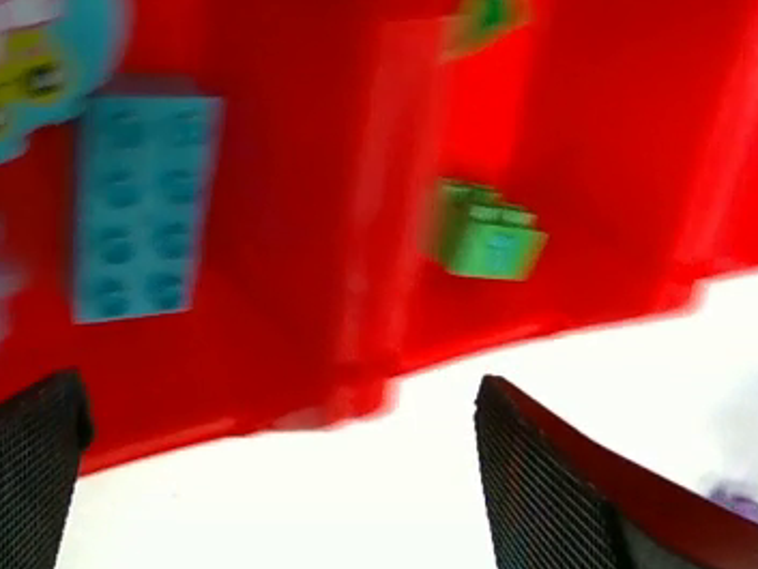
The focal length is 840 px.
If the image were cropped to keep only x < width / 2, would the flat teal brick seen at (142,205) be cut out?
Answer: No.
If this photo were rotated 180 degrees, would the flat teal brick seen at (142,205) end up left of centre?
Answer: No.
